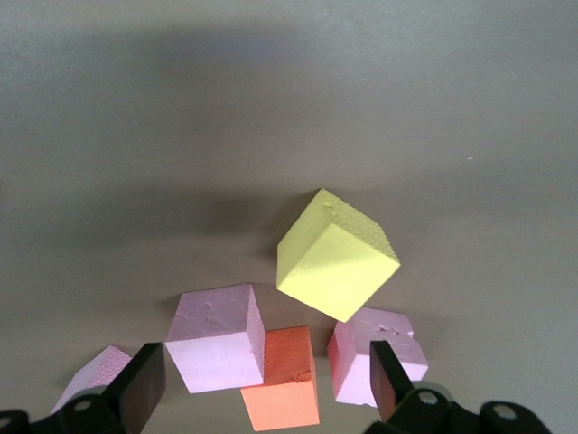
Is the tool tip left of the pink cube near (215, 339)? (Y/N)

N

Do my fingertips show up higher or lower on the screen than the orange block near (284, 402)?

higher

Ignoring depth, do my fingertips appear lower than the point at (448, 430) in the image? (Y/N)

N

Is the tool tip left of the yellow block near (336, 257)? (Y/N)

Y

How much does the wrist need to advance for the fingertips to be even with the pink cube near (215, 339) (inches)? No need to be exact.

4 in

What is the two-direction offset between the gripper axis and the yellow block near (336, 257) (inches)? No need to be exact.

right 2 in and up 1 in

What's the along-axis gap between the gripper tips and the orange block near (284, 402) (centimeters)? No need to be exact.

12 cm

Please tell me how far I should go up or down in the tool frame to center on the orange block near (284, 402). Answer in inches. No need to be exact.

down 4 in

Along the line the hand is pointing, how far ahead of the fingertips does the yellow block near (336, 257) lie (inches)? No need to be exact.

3 in

